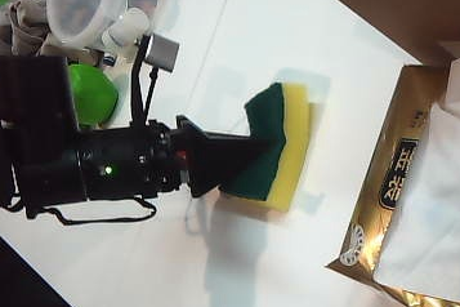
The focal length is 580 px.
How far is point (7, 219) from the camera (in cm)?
103.5
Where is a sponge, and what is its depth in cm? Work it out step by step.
Location: (278, 110)
Edges: (254, 202), (289, 83)
Size in the image = √((289 − 254)² + (202 − 83)²) = 124 px
True size ≈ 11.0 cm
Distance from the camera = focal length × true size ÷ size in the image = 580 × 11.0 ÷ 124 = 51.5 cm
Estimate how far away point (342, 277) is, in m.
0.417
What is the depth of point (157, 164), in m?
0.459
